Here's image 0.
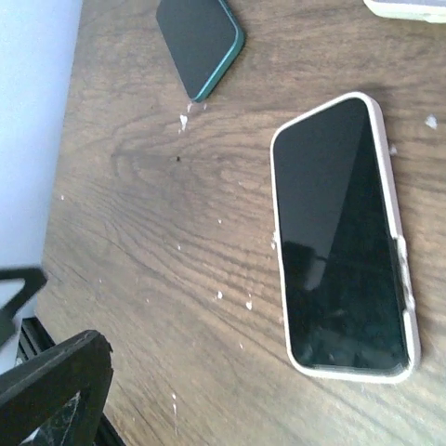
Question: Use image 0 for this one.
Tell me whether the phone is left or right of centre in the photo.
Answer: Right

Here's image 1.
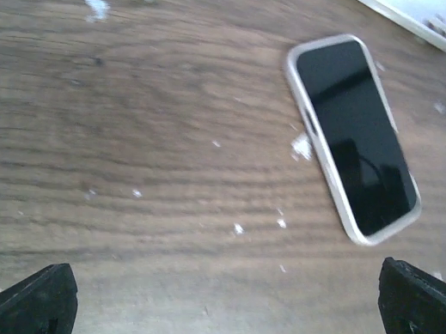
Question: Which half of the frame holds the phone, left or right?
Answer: Right

